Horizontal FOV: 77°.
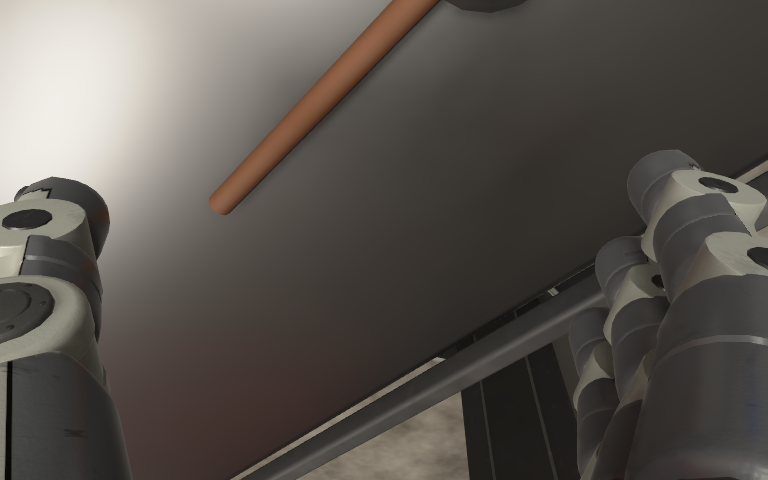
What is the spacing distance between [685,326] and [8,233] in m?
0.144

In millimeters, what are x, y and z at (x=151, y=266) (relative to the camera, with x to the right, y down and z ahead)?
(-172, 20, 357)

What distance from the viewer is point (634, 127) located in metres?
0.278

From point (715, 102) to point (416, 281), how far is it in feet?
0.691

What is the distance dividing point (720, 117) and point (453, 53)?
0.512 feet

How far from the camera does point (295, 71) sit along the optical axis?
0.268 metres

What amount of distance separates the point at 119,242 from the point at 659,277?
0.338m

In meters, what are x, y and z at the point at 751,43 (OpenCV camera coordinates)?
(0.189, -0.101, 0.249)

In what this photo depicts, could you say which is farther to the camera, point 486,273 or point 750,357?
point 486,273

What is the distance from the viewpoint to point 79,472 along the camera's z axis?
69 mm

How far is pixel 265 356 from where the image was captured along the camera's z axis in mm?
411

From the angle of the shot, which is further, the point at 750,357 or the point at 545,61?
the point at 545,61

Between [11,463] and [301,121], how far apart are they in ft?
0.725

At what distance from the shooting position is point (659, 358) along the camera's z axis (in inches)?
2.91

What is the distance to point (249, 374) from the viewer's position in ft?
1.397

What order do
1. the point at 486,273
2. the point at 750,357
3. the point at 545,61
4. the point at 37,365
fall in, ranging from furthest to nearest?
the point at 486,273, the point at 545,61, the point at 37,365, the point at 750,357

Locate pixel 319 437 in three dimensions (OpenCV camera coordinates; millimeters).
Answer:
(-62, 189, 464)

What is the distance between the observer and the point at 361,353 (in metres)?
0.403

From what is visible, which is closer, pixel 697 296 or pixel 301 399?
pixel 697 296

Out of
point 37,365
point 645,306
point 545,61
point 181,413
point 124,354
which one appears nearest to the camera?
point 37,365

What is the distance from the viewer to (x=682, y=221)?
4.29 inches

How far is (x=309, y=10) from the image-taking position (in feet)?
0.818

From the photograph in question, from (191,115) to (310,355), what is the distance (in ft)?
0.708
